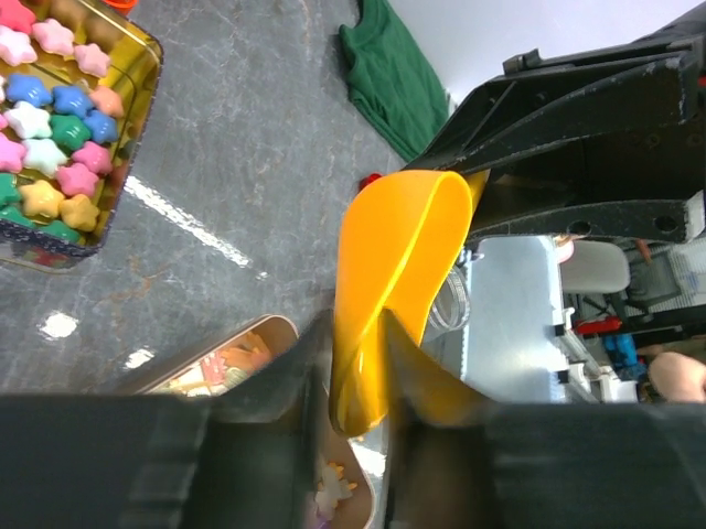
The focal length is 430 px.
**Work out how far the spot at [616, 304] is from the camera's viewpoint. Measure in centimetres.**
roughly 398.3 cm

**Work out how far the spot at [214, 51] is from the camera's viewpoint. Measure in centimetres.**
roughly 41.9 cm

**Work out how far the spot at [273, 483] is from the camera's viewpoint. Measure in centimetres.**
roughly 6.1 cm

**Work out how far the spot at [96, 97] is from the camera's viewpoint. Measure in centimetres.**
roughly 30.1 cm

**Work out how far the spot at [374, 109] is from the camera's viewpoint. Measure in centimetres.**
roughly 60.3 cm

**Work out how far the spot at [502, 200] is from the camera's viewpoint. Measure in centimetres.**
roughly 20.7 cm

